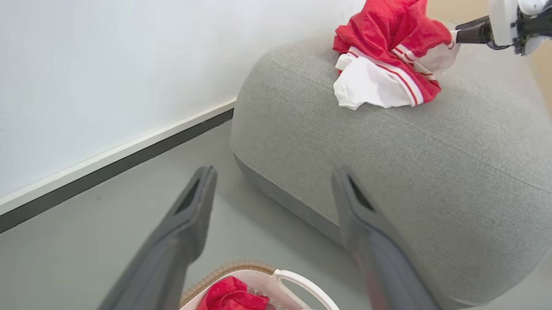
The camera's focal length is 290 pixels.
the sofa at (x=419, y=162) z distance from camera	406 millimetres
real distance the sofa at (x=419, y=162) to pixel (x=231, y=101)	588 millimetres
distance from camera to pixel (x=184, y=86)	676 millimetres
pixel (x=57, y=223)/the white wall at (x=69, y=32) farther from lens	pixel (x=57, y=223)
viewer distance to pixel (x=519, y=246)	375 millimetres
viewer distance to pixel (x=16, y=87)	394 millimetres
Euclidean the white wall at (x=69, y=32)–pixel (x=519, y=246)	716 millimetres
